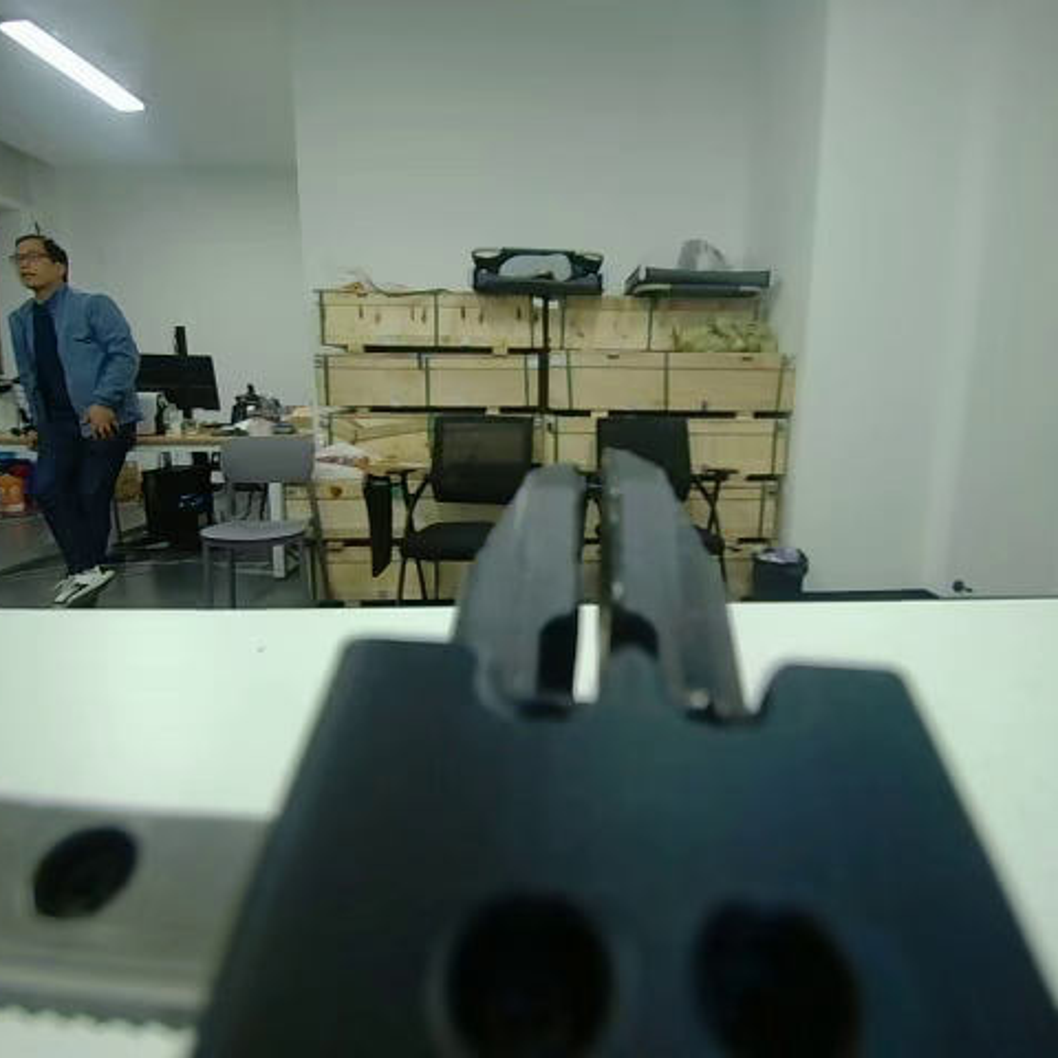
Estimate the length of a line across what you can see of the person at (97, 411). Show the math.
Real span ≈ 46.5 cm
Opposite edges: (32, 422), (137, 405)
Span in the image = sqrt((137 - 32)^2 + (422 - 405)^2) = 106 px
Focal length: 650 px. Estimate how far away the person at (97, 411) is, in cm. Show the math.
Depth = focal length * real span / span in the image = 650 * 46.5 / 106 = 285.1 cm
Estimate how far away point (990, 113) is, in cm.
251.2
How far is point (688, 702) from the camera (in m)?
0.067
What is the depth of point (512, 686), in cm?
6.8
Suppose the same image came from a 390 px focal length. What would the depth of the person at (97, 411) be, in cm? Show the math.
Depth = focal length * real span / span in the image = 390 * 46.5 / 106 = 171.1 cm
